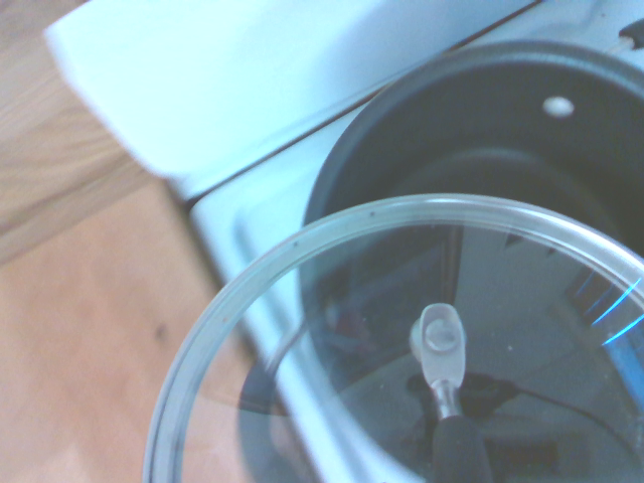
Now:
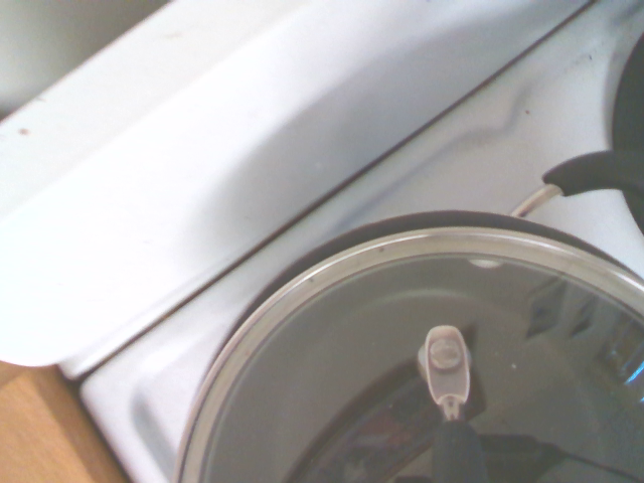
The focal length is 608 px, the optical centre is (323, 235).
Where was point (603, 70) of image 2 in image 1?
out of view
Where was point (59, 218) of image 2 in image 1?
[219, 27]
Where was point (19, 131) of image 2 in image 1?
out of view
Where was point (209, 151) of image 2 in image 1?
out of view
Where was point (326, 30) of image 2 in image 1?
out of view
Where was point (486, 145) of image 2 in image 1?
[564, 39]
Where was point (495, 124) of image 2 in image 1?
[574, 21]
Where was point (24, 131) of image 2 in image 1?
out of view
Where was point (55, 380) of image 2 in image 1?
[172, 198]
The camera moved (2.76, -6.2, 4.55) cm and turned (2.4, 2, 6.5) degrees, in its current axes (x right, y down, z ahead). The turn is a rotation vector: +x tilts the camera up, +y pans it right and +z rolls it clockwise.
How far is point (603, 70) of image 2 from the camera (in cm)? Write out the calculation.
In image 1: out of view, so can't triangulate
Estimated depth ≈ 29.9 cm
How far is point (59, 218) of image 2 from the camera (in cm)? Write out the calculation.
In image 1: (219, 27)
Lens distortion: small
Without the rotation = (219, 27) rotated by (-2.4, -2, -6.5) degrees = (177, 68)
Shift in y = 68 − 218 = -150 px
Pixels from centre = 68 − 235 = -167 px
Depth = (focal length × move down − pixels from centre × move ahead) / shift = (608 × (-6.2) − (-167) × 4.55) / (-150) = (-3769.6 − (-759.85)) / (-150) = -3009.75 / (-150) = 20.1 cm
